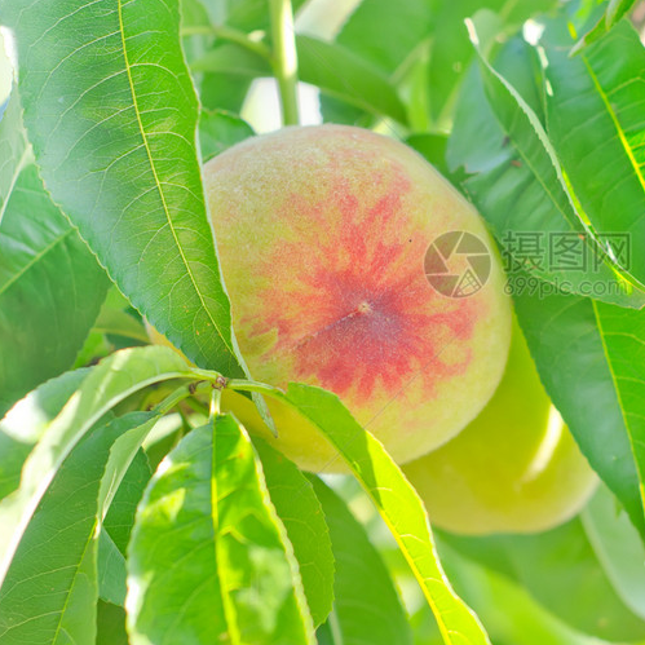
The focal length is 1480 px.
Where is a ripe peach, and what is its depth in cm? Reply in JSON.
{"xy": [356, 287], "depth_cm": 30.2}
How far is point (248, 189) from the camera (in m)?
0.30
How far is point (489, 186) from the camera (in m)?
0.32
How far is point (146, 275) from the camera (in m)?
0.27
